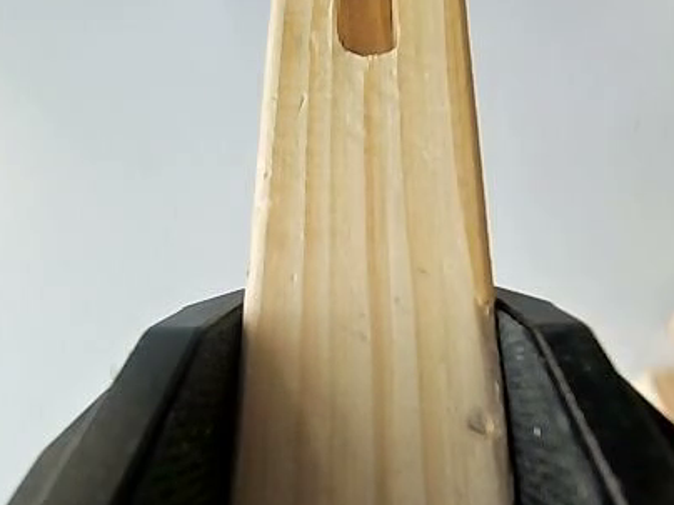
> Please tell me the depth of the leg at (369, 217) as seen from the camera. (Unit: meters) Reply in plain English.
The leg at (369, 217) lies at roughly 0.087 meters from the camera.
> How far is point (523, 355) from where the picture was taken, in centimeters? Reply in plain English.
From the viewpoint of this photo, point (523, 355) is 7.2 centimeters away.
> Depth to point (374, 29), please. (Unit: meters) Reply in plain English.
Point (374, 29) appears at a camera distance of 0.107 meters.
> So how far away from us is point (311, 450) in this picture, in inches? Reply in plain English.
The distance from the camera to point (311, 450) is 2.8 inches.
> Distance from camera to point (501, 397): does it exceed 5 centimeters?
Yes.
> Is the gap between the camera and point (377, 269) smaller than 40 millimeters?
No.
